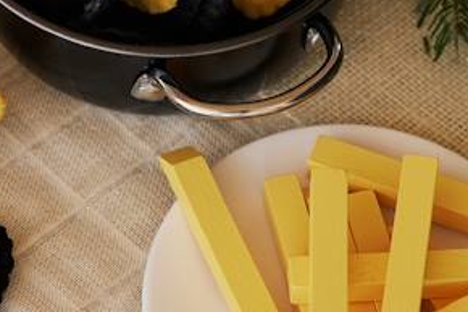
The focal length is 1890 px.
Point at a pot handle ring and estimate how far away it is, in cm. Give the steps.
Position in the image: (249, 109)
Endpoints: (136, 99), (341, 60)
Apparent span = sqrt((341 - 136)**2 + (99 - 60)**2) = 209 px
Actual span ~ 5.7 cm
Distance from the camera = focal length * actual span / apparent span = 1890 * 5.7 / 209 = 51.5 cm
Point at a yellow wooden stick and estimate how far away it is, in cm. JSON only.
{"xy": [330, 311], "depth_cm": 49.2}
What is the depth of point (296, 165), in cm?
54.5
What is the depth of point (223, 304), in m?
0.52
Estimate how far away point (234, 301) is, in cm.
50.4
